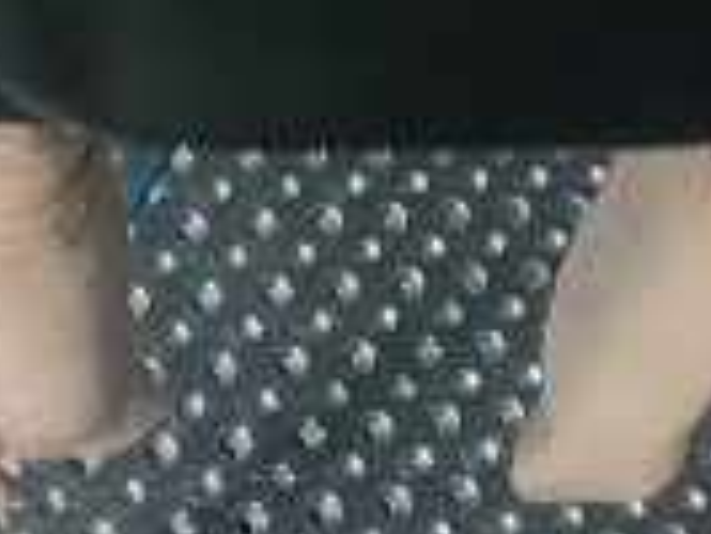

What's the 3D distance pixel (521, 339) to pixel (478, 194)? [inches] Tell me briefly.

Just about 1.7 inches.

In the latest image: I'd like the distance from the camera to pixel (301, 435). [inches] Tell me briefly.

About 16.5 inches.

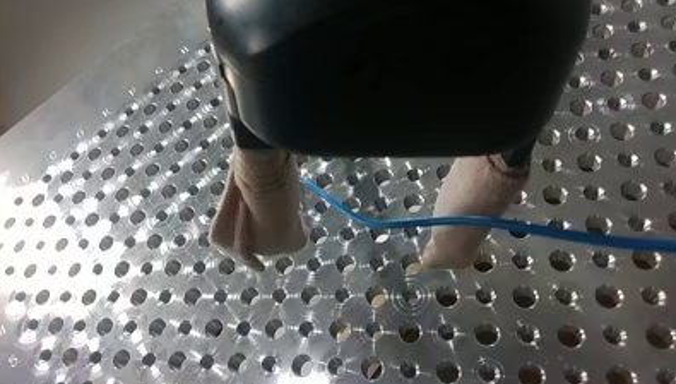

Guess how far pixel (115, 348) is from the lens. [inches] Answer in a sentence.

Its depth is about 9.2 inches.

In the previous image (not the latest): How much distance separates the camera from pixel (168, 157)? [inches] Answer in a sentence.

It's 16.9 inches away.

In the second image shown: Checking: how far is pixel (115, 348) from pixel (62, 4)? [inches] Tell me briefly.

Approximately 73.5 inches.

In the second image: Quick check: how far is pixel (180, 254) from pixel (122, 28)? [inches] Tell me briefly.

approx 60.8 inches

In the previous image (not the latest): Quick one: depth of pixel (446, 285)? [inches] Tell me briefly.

Estimated at 17.7 inches.

